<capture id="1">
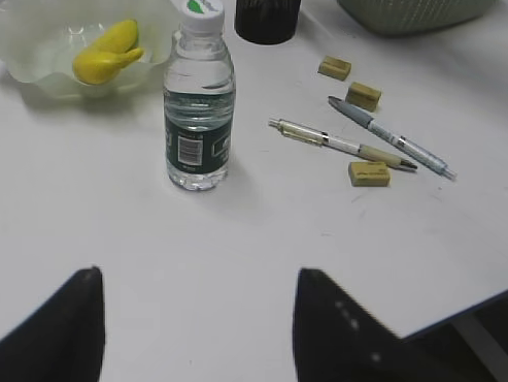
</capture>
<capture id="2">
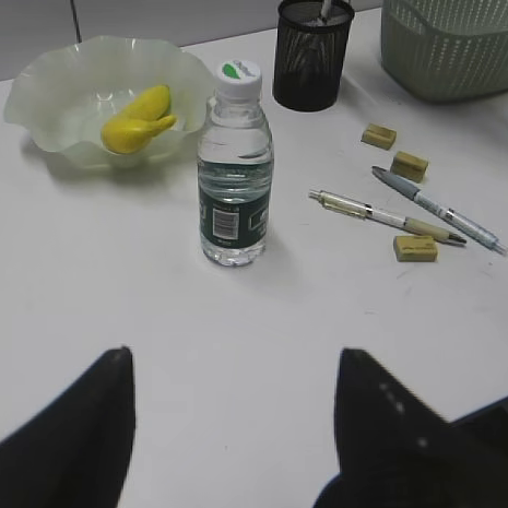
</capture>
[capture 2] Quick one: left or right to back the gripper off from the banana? Right
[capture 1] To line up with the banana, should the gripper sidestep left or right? Left
